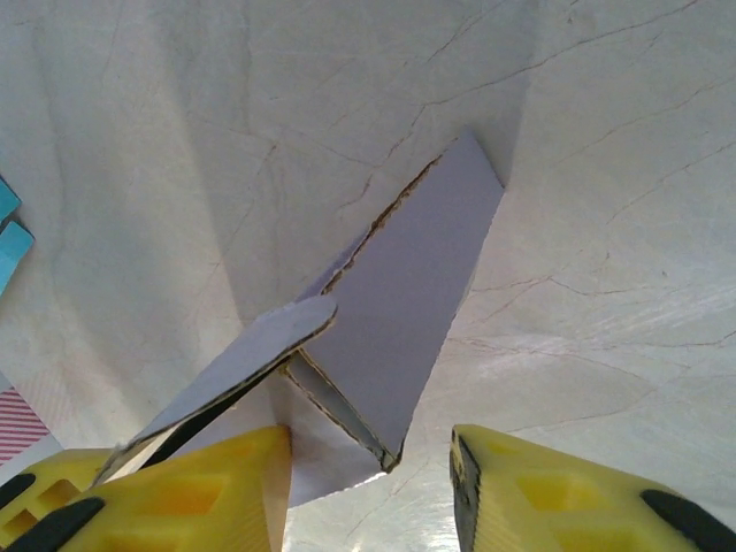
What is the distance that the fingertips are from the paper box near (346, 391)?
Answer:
2 centimeters, roughly.
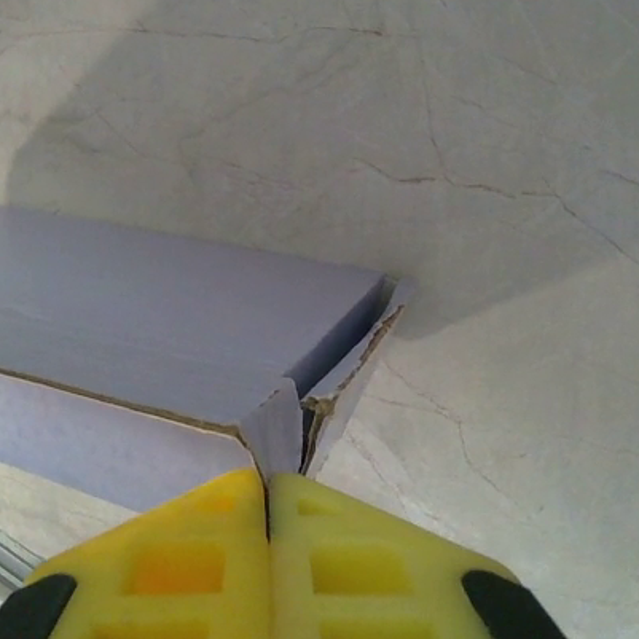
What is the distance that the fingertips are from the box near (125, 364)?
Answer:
4 centimeters, roughly.
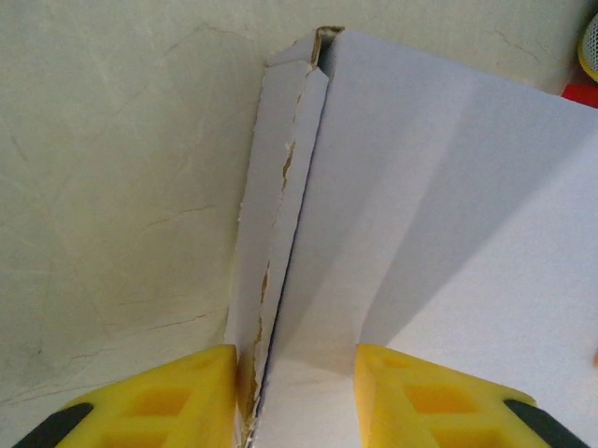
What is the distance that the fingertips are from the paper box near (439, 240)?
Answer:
5 centimeters, roughly.
